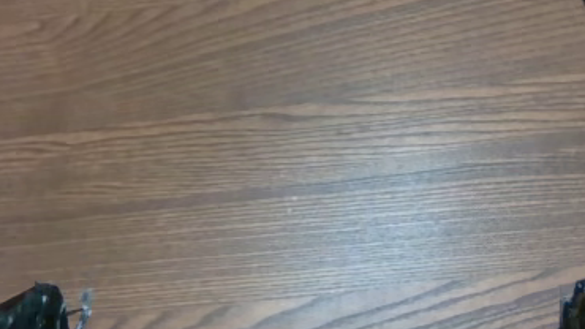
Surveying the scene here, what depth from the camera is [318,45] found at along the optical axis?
472mm

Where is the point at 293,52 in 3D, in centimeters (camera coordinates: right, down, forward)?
(0.1, -10.3, 47.1)

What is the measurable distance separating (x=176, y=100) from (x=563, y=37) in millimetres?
359

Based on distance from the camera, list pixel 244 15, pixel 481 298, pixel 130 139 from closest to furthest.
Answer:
pixel 481 298, pixel 130 139, pixel 244 15

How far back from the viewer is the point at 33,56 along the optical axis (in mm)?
495

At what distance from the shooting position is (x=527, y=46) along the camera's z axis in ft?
1.48

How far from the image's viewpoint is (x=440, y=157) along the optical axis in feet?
1.40

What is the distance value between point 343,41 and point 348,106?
2.59 inches

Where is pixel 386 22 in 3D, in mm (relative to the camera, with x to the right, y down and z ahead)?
(89, -133, 473)

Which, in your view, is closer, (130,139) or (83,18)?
(130,139)

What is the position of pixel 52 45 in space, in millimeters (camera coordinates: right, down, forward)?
(-228, -115, 497)

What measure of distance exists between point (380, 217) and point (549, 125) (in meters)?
0.17

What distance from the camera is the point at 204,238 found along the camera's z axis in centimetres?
42.6

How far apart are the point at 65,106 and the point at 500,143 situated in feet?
1.27

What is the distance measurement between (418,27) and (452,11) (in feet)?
0.12

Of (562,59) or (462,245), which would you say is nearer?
(462,245)

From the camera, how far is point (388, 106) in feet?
1.47

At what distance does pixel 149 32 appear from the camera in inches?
19.38

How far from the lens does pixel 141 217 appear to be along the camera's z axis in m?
0.44

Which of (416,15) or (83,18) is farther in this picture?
(83,18)

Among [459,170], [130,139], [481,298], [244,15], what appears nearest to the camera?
[481,298]

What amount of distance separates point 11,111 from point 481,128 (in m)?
0.42

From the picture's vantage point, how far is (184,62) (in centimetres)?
47.8
